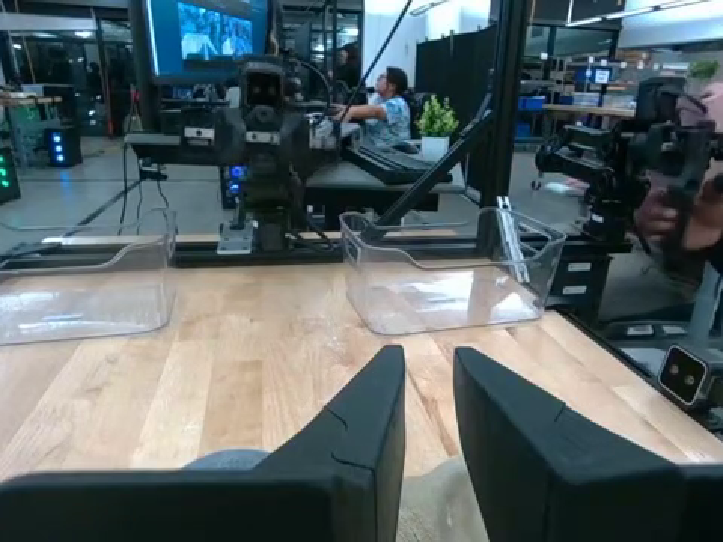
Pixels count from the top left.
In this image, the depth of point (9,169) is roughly 463 cm.
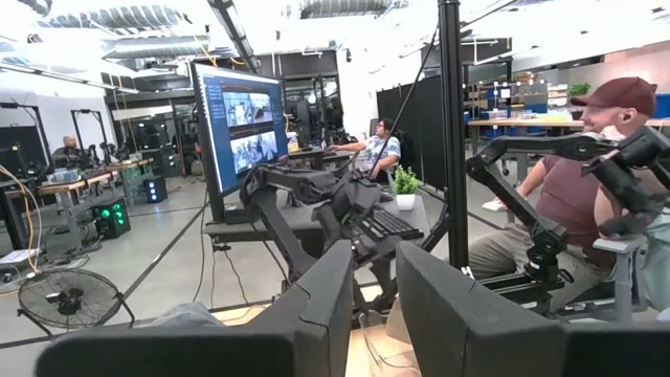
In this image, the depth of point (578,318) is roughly 141 cm.
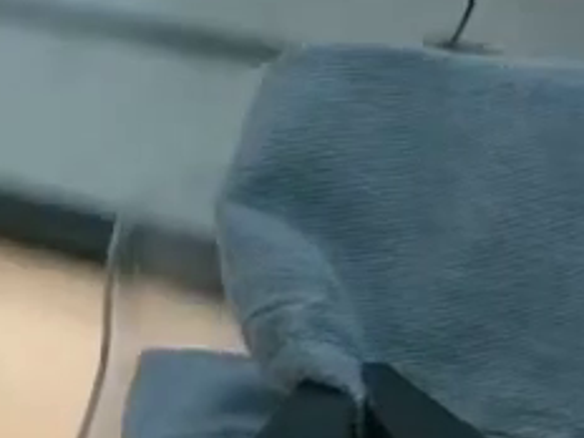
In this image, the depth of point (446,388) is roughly 12 cm.
